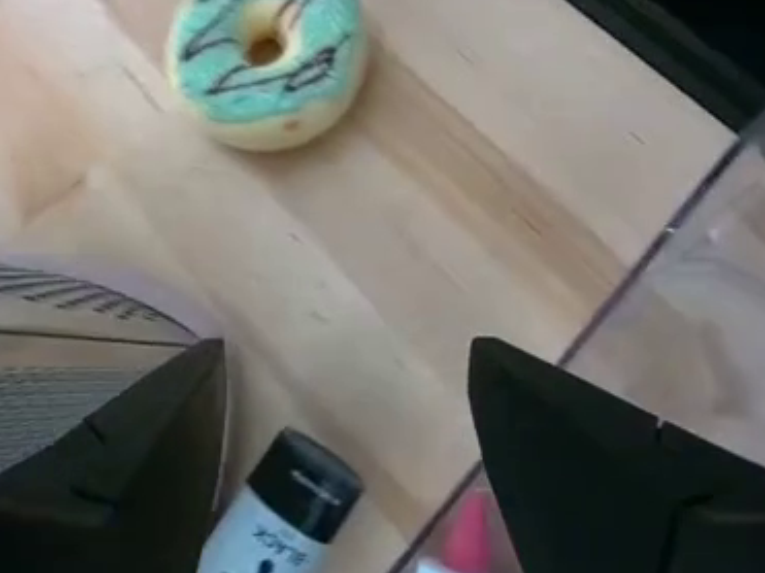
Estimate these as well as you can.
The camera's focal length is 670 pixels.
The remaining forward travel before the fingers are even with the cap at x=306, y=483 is 7.9 centimeters.
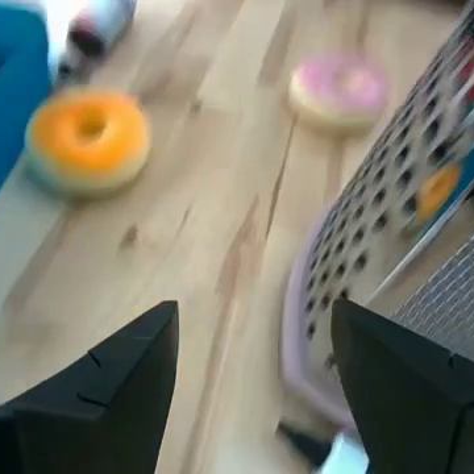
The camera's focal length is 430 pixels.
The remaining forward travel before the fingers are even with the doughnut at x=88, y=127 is 19.9 centimeters.
